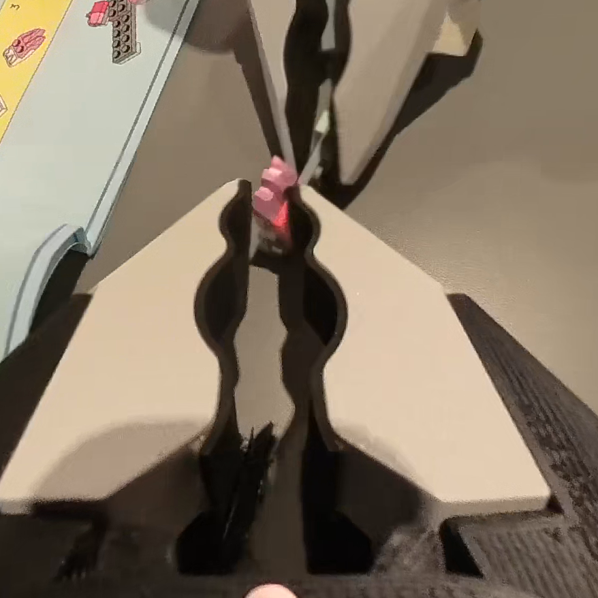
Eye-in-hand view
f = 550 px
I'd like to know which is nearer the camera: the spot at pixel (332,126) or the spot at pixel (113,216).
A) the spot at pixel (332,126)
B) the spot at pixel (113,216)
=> A
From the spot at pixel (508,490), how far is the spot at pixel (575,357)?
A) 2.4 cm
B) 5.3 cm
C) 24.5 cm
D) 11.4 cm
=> D
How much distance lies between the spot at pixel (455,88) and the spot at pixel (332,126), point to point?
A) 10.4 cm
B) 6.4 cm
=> B
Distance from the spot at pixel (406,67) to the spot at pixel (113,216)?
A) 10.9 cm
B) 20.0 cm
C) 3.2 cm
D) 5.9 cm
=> A
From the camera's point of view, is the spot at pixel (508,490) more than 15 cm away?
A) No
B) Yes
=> A
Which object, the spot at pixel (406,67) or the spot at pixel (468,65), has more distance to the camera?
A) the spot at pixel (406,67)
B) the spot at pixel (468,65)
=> B
